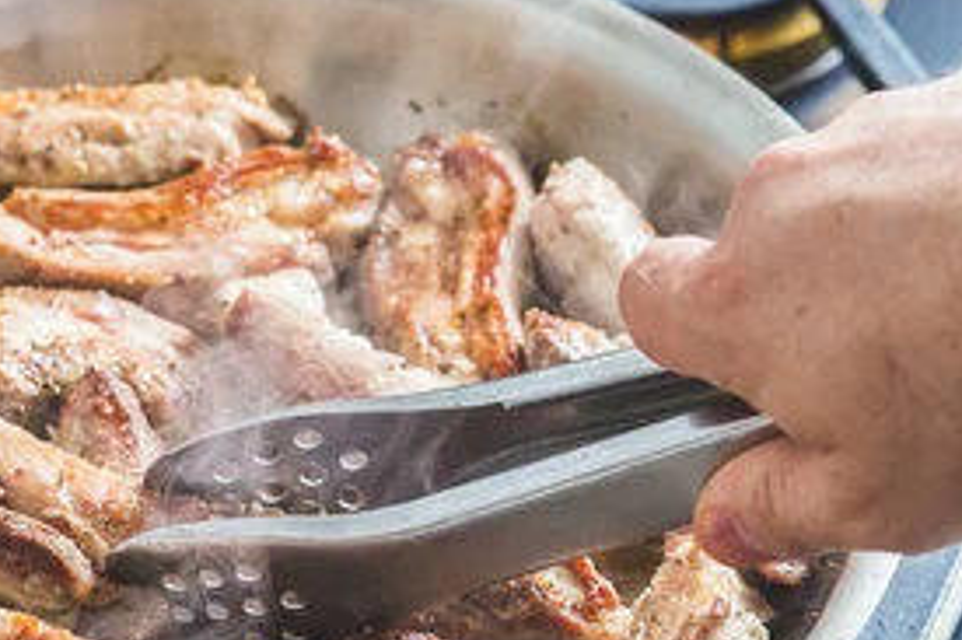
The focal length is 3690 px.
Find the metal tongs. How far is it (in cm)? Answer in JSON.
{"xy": [425, 498], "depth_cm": 74.0}
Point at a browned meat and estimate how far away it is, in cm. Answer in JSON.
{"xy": [36, 141], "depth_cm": 87.6}
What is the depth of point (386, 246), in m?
0.86
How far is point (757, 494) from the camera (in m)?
0.68
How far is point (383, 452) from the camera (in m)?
0.77
